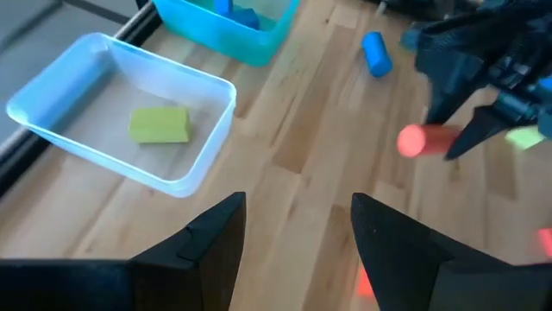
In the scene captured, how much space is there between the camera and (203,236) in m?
0.07

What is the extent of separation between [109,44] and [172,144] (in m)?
0.14

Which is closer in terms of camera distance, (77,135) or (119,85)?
(77,135)

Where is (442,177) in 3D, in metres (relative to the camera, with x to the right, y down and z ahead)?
(0.209, 0.024, 0.351)

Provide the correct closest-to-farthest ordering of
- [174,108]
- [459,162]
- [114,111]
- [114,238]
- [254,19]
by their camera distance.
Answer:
1. [114,238]
2. [174,108]
3. [114,111]
4. [459,162]
5. [254,19]

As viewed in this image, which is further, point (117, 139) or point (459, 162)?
point (459, 162)

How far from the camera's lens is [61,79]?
0.972 feet

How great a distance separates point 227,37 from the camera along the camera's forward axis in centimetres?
37.4

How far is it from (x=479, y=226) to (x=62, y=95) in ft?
1.63

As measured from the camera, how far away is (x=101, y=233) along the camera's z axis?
0.907ft

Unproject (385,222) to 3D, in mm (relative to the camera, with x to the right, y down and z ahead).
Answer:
(32, 19, 81)

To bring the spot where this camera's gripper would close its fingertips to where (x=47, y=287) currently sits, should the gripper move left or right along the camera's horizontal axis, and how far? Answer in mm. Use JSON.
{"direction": "left", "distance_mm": 39}

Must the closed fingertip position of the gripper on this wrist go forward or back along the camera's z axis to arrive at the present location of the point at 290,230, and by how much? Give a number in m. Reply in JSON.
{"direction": "forward", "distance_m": 0.189}

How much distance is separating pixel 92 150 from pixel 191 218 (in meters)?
0.11

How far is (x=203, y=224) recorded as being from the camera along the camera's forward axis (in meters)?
0.08

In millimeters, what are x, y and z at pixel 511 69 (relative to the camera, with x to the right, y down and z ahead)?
(169, -64, 201)

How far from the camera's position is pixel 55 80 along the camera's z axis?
290 mm

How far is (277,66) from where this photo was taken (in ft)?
1.34

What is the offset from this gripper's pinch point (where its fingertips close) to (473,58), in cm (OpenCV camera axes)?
(13.7, -9.4, 9.8)

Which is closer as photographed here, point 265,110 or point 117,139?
point 117,139

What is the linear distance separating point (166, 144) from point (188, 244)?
287mm

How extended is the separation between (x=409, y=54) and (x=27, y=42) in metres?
1.87

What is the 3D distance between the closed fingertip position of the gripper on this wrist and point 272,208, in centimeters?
20.2

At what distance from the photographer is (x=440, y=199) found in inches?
13.23

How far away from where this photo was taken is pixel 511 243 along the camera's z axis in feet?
1.05

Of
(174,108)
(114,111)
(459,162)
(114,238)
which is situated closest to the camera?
(114,238)
